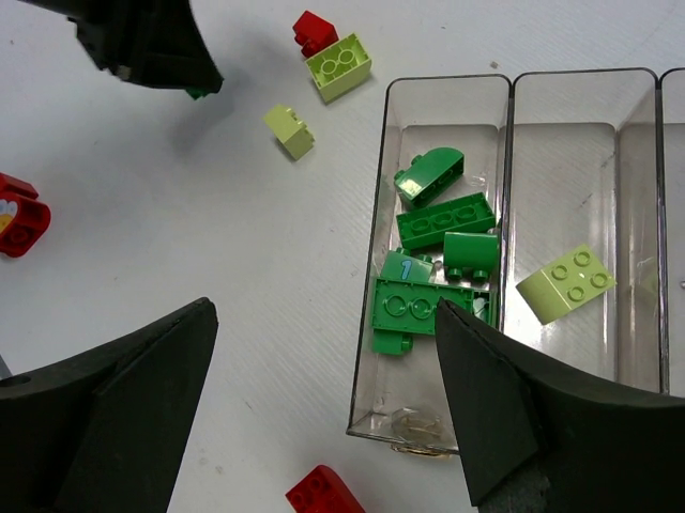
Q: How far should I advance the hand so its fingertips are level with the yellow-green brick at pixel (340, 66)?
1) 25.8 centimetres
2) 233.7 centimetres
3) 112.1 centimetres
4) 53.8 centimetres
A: 1
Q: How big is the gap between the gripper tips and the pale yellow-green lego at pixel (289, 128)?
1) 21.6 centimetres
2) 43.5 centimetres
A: 1
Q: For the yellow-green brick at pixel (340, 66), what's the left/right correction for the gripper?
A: right: 0.3 centimetres
